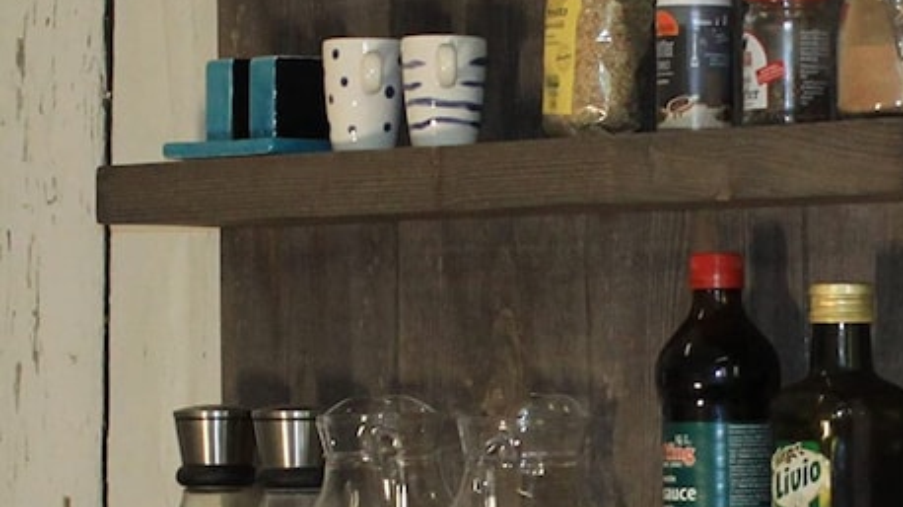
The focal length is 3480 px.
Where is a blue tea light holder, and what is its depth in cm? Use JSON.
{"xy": [261, 109], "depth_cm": 259.8}
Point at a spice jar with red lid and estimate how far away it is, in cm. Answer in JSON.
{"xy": [785, 48], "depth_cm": 236.4}
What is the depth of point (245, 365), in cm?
275.8
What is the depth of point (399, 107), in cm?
257.3
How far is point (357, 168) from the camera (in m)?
2.50
